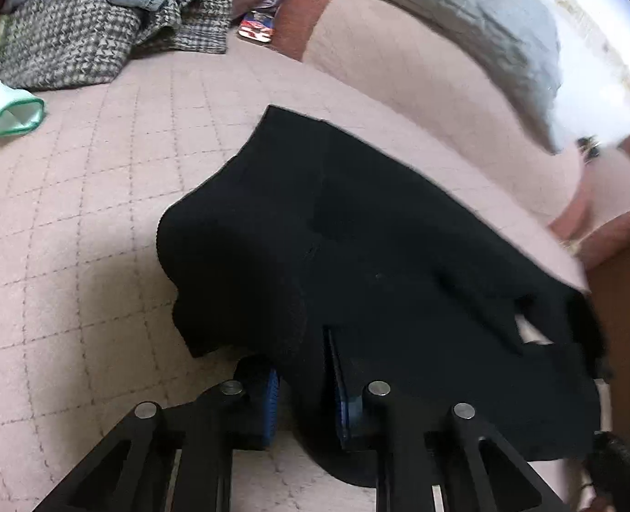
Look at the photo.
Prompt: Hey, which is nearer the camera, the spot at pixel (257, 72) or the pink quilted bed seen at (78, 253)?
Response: the pink quilted bed seen at (78, 253)

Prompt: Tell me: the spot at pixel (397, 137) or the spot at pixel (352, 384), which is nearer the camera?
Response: the spot at pixel (352, 384)

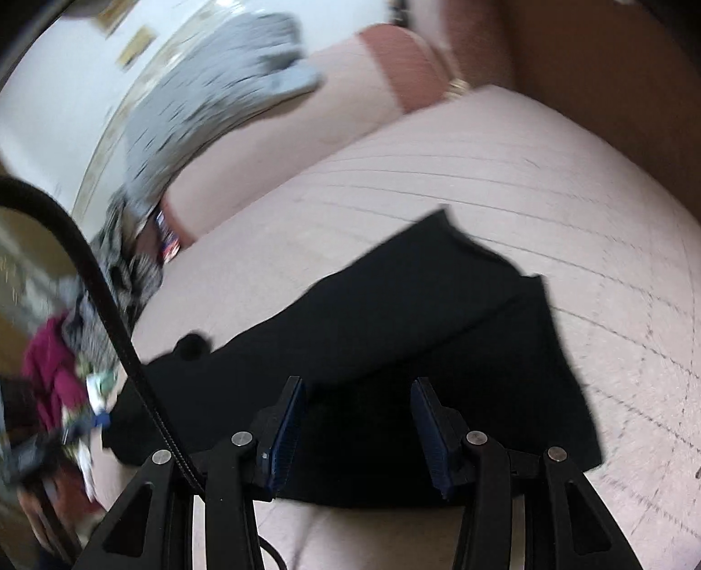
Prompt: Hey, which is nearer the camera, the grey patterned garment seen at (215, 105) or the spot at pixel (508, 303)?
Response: the spot at pixel (508, 303)

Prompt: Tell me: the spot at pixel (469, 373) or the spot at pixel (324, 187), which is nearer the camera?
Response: the spot at pixel (469, 373)

